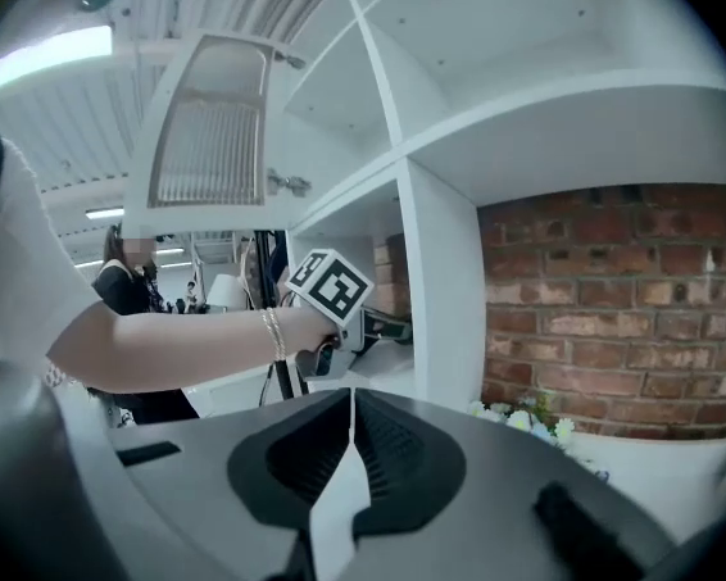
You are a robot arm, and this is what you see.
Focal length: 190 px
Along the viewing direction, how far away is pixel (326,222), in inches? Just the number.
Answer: 11.7
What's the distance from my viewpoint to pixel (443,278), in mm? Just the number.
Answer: 194
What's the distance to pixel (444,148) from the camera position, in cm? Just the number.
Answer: 14.6
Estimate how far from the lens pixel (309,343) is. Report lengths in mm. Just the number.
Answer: 231
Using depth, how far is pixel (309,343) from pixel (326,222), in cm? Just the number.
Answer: 18.8
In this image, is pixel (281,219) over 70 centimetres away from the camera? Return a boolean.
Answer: False
